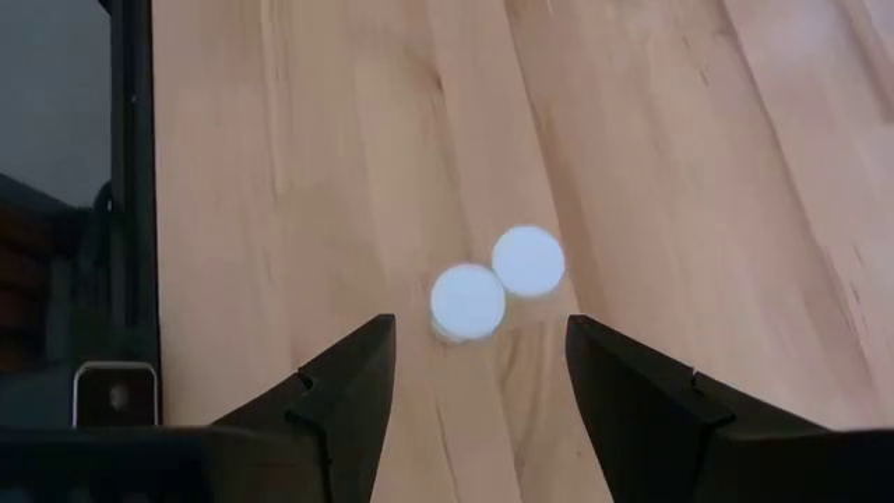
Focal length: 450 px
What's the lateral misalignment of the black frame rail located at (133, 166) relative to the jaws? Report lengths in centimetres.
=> Left 17.0 centimetres
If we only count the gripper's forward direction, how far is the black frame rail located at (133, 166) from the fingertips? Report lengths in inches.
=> 5.3 inches
